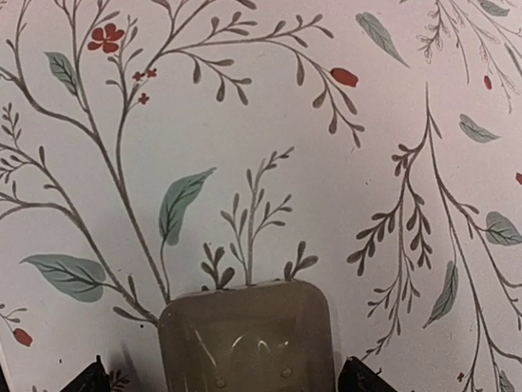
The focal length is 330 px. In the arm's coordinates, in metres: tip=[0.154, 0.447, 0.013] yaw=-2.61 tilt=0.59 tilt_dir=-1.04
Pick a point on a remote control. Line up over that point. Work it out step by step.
Remote control: at (246, 330)
Where the gripper would land: (223, 379)
Gap right in the picture ≈ 0.007 m
Gap up in the picture ≈ 0.019 m
Picture right, in the arm's axes = (cos(yaw), sin(yaw)) = (cos(-2.61), sin(-2.61)) = (-0.862, -0.507)
Picture up, in the arm's axes = (-sin(yaw), cos(yaw)) = (0.507, -0.862)
Move = gap right × picture right + gap up × picture up = 0.007 × (-0.862, -0.507) + 0.019 × (0.507, -0.862) = (0.004, -0.020) m
Goal = tip + move = (0.154, 0.447) + (0.004, -0.020) = (0.158, 0.427) m
Distance to move = √(0.004² + (-0.020)²) = 0.02040 m
Lined up already (within 0.02 m)? 0.02040 ≥ 0.02, so no
